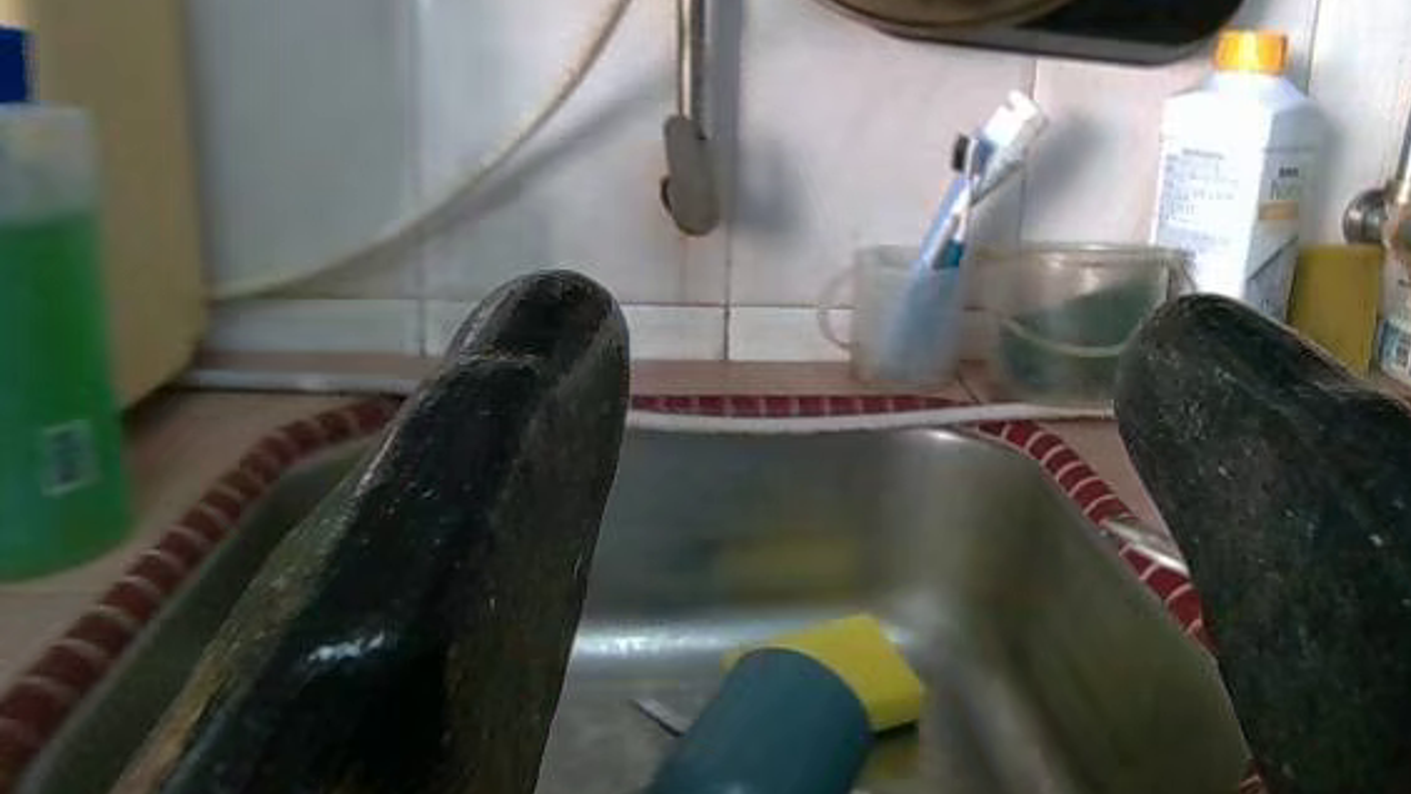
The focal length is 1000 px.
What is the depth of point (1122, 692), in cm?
44.5
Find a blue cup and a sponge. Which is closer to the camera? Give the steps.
Blue cup: at (762, 770), depth ≈ 43.7 cm
Sponge: at (852, 647), depth ≈ 58.2 cm
Comparison: 43.7 < 58.2
Answer: blue cup
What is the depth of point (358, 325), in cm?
63.1
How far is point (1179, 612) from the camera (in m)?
0.41
